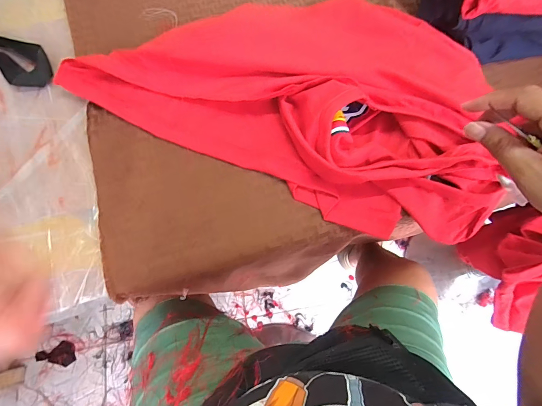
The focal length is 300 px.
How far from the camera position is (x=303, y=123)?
0.358 metres

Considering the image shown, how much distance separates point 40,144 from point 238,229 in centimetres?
28.1

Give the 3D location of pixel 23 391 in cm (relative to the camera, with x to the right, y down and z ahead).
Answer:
(-71.7, 54.5, 88.1)

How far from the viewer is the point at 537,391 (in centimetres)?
26.9

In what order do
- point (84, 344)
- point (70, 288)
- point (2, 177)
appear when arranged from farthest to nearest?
point (84, 344) → point (2, 177) → point (70, 288)

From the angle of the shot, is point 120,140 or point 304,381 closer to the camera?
point 304,381

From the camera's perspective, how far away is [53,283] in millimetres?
337

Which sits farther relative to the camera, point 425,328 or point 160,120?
point 425,328

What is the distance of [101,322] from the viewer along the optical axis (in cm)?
94.2

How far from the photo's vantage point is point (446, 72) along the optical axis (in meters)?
0.369

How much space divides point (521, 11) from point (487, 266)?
17.68 inches

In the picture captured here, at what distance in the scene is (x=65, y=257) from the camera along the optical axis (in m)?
0.346

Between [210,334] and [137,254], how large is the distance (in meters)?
0.208

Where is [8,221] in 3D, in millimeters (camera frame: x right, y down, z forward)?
(-308, 21, 356)

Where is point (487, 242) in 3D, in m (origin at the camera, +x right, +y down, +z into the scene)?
(0.432, 0.078, 0.607)

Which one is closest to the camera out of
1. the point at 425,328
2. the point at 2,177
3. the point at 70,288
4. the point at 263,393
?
the point at 263,393

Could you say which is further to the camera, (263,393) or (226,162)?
(226,162)

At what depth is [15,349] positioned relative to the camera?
0.139 metres

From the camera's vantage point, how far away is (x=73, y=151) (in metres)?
0.382

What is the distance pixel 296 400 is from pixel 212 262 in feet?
0.530

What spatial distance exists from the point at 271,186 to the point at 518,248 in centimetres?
49.2

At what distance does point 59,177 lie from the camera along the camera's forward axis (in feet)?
1.235

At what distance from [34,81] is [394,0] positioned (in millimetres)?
525
